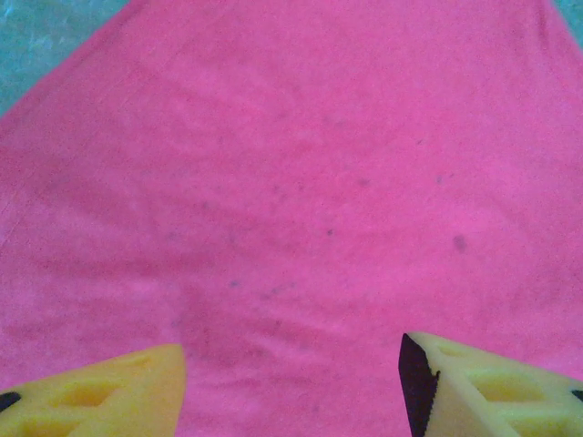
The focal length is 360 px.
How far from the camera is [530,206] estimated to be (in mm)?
236

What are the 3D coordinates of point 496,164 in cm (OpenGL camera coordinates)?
(13.1, 3.5, -22.3)

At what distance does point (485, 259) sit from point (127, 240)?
206 mm

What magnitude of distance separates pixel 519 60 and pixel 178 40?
0.689ft

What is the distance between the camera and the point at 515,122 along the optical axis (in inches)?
8.97

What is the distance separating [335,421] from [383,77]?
0.607ft

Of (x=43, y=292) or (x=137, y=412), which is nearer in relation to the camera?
(x=137, y=412)

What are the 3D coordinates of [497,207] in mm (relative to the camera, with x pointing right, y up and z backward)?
(134, 8, -226)

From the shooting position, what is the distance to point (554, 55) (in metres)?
0.238

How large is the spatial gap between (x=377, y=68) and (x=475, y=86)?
70 mm

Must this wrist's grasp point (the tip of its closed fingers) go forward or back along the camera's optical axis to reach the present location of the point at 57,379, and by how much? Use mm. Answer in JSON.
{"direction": "back", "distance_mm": 22}

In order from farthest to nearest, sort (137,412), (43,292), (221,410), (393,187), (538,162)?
1. (538,162)
2. (393,187)
3. (221,410)
4. (43,292)
5. (137,412)

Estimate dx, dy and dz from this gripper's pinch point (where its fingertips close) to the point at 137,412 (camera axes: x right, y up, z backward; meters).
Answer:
(-0.030, -0.002, 0.026)

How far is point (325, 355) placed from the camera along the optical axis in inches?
7.33

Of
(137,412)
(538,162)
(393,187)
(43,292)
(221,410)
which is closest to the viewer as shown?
(137,412)

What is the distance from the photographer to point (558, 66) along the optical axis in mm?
240

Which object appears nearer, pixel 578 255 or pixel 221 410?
pixel 221 410

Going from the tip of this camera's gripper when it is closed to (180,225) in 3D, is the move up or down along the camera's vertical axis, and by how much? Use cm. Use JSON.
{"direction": "up", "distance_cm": 3.2}

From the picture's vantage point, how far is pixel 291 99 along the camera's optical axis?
0.173 meters

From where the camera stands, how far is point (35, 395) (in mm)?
66

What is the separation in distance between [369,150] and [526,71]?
0.132 m

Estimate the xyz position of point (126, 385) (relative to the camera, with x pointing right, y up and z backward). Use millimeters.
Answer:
(-31, -32, -68)

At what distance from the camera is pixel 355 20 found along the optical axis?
0.183 meters

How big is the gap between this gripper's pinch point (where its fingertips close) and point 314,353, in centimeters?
9.7

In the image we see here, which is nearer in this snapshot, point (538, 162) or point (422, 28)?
point (422, 28)

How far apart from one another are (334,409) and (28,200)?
0.569ft

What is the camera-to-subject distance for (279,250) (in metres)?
0.174
